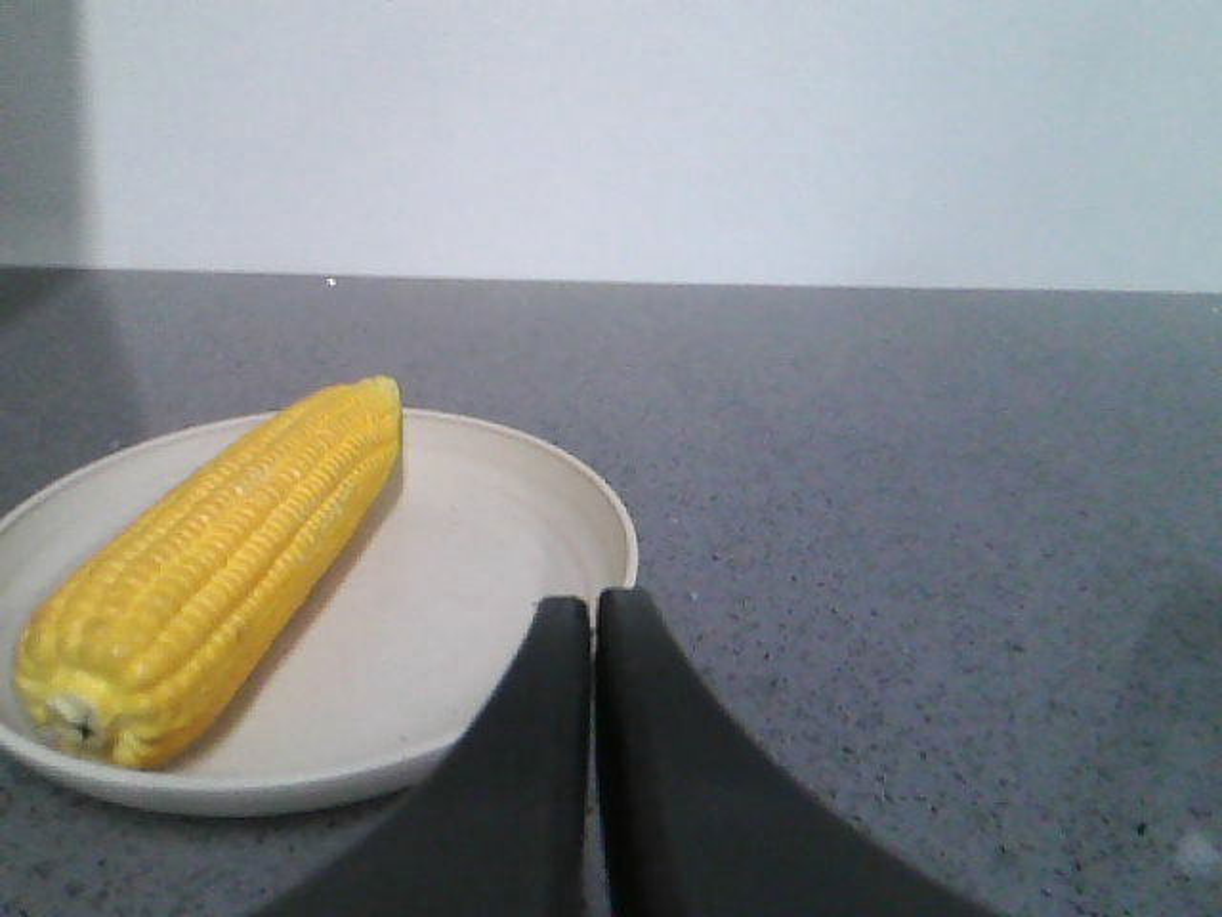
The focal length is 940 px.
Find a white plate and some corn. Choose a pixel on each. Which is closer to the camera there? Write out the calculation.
White plate: pixel (379, 673), depth ≈ 26.6 cm
Corn: pixel (134, 658), depth ≈ 21.7 cm
Comparison: 21.7 < 26.6
Answer: corn
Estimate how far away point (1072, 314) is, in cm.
62.3
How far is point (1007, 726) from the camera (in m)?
0.267
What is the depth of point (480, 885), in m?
0.060
